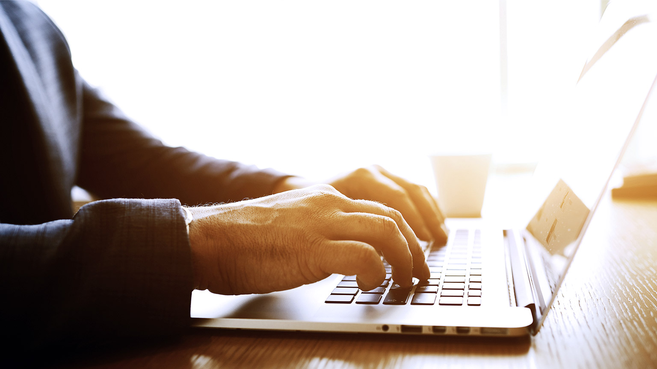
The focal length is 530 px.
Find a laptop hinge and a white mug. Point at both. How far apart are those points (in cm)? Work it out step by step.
Laptop hinge: pixel (519, 272), depth ≈ 43.8 cm
White mug: pixel (461, 183), depth ≈ 74.0 cm
Difference in the image plane ≈ 7.9 cm
Depth difference = 74.0 - 43.8 = 30.2 cm
Distance = √(difference in the image plane² + depth difference²) = √(7.9² + 30.2²) = 31.2 cm
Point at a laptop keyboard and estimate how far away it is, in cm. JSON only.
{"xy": [433, 289], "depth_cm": 39.7}
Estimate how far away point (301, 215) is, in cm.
41.4
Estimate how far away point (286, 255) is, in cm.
39.7
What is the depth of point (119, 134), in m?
0.810
